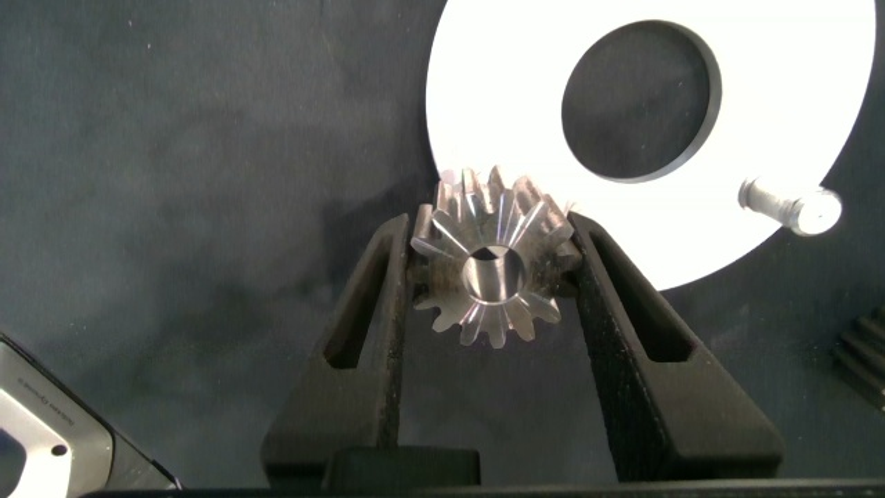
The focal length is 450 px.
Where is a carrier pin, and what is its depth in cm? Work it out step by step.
Pixel: (788, 205)
Opposite edges: (785, 227), (793, 187)
Span in pixels = √((793 - 785)² + (227 - 187)²) = 41 px
Real span ≈ 1.2 cm
Distance = focal length × real span / span in pixels = 450 × 1.2 / 41 = 13.2 cm
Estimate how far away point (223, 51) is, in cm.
14.9
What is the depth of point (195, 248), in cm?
17.8
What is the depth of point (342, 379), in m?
0.073
